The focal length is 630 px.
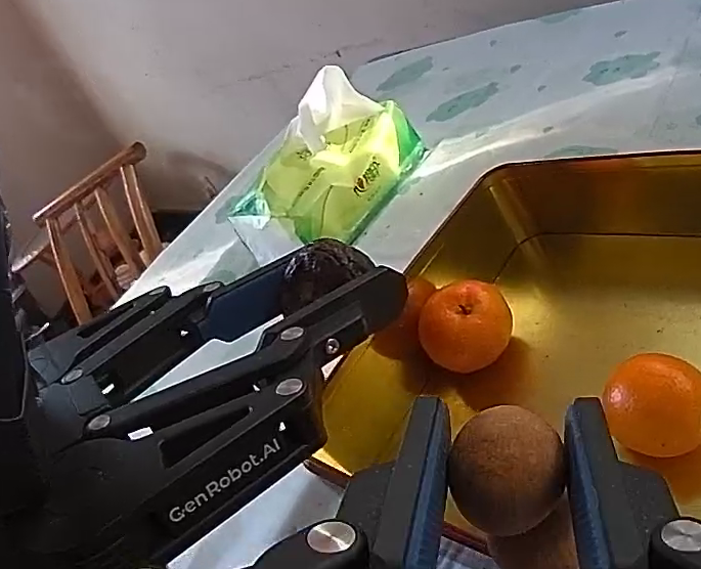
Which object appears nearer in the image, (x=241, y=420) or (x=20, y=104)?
(x=241, y=420)

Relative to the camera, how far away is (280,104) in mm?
1416

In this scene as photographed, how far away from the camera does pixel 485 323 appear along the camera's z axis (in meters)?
0.265

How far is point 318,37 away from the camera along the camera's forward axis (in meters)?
1.122

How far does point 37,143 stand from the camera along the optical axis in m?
2.666

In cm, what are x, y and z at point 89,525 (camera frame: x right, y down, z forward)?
(-6.2, 5.3, 12.8)

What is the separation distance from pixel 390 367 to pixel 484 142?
9.21 inches

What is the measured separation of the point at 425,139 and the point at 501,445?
0.433 meters

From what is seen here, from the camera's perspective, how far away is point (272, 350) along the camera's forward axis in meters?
0.179

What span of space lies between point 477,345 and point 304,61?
1078 millimetres

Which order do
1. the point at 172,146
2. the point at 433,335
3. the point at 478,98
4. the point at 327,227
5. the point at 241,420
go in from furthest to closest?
the point at 172,146 → the point at 478,98 → the point at 327,227 → the point at 433,335 → the point at 241,420

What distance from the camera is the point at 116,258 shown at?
139.8 cm

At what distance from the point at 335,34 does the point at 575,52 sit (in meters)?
0.689

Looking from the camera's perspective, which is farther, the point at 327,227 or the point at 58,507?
the point at 327,227

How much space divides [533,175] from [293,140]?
21.7 cm

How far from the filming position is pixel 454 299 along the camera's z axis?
271mm

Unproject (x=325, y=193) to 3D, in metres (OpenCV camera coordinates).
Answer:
(-0.018, -0.061, 0.427)

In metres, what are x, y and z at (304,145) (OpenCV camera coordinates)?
(-0.036, -0.100, 0.454)

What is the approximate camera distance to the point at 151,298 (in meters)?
0.241

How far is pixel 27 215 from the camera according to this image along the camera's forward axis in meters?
2.707

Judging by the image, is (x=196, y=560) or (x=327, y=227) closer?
(x=196, y=560)

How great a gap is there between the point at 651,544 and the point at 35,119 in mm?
3088

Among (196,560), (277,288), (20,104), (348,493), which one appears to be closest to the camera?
(348,493)
